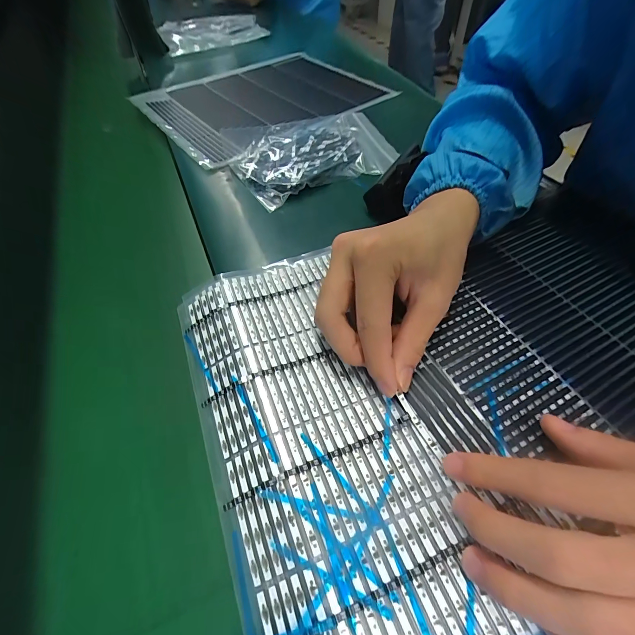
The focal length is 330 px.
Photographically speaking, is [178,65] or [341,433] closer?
[341,433]

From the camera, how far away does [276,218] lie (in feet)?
1.07

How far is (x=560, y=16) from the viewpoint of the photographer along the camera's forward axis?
23.5 cm

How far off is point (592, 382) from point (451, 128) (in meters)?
0.25

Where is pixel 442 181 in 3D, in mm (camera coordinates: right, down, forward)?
(97, -105, 255)

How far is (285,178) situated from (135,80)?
421mm

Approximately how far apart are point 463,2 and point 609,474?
2901mm

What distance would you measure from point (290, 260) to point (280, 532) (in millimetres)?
198

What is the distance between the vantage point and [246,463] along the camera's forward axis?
187mm

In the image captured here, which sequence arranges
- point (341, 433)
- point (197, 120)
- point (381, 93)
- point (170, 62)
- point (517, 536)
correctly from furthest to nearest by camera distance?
point (170, 62) > point (381, 93) > point (197, 120) > point (341, 433) > point (517, 536)

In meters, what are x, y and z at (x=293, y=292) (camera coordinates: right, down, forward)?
(-0.019, -0.020, 0.260)

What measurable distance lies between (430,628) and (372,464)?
0.07 metres

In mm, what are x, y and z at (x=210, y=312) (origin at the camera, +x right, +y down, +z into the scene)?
(-81, -4, 247)

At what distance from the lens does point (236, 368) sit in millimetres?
218

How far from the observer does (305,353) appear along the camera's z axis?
0.747 feet

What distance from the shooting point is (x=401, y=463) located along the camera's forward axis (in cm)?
18.7

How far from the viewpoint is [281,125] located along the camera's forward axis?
401 millimetres

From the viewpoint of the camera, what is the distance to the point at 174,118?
0.43m

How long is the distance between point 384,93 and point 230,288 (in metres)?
0.41

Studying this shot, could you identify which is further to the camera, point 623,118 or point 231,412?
point 623,118

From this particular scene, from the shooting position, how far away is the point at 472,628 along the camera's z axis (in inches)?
5.78

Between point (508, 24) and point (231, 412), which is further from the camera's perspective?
point (508, 24)

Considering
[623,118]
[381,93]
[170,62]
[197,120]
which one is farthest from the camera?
[170,62]
